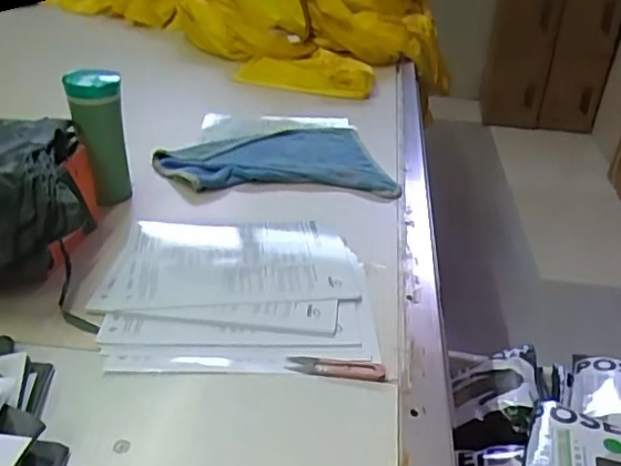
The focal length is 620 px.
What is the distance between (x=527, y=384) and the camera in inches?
45.44

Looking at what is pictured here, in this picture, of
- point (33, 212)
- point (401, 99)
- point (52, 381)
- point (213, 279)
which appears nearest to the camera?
point (52, 381)

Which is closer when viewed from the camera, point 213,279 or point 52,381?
point 52,381

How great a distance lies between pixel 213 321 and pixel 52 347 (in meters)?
0.168

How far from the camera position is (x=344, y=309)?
2.382ft

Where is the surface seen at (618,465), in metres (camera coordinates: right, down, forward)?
(0.462, 0.349, 0.938)

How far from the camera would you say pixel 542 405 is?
1056mm

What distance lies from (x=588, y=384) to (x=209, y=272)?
2.839ft

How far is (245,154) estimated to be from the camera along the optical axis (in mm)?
1042

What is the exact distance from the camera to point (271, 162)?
1019mm

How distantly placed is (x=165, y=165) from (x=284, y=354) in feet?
1.529

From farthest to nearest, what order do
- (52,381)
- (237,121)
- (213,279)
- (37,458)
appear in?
1. (237,121)
2. (213,279)
3. (52,381)
4. (37,458)

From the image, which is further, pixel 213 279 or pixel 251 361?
pixel 213 279

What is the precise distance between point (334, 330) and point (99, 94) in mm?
447

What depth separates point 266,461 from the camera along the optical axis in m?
0.559

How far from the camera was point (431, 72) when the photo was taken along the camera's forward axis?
1644mm

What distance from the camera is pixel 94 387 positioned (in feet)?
1.981

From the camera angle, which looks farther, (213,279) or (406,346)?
(213,279)

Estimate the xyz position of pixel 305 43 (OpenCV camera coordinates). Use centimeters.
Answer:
(-1.2, -44.2, 145.9)

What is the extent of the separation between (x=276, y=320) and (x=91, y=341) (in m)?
0.201

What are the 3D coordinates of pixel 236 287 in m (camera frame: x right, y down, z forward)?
(-0.088, 0.066, 0.747)

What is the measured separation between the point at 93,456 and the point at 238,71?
1164 mm

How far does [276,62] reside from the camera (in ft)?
4.786
